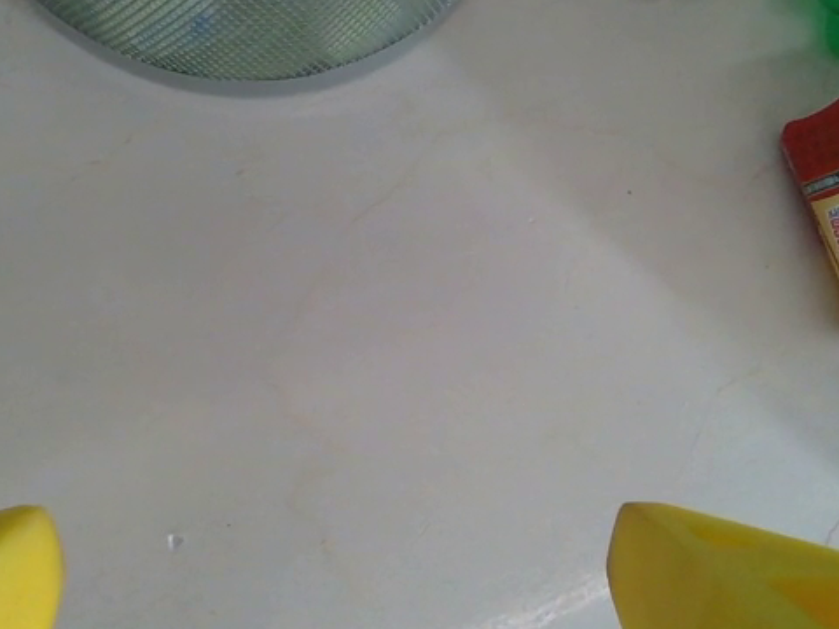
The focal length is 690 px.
If only the left half of the picture were blacked out, would the red-labelled bottle @ (838, 208) be mostly blacked out too?

no

For a narrow frame that holds only half the photo, left or right, which half should go in so the red-labelled bottle @ (838, 208) is included?

right

